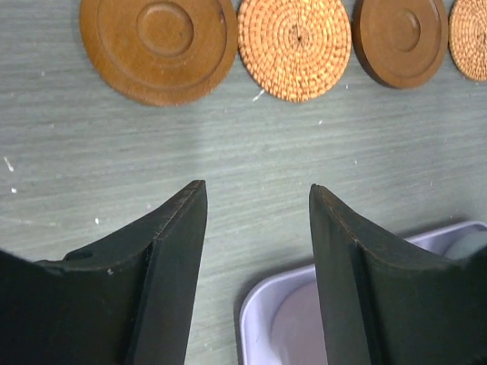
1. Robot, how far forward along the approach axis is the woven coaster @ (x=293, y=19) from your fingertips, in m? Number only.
0.186
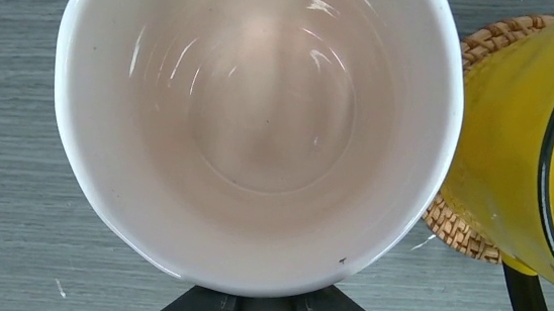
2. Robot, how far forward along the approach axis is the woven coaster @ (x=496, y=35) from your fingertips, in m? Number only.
0.077
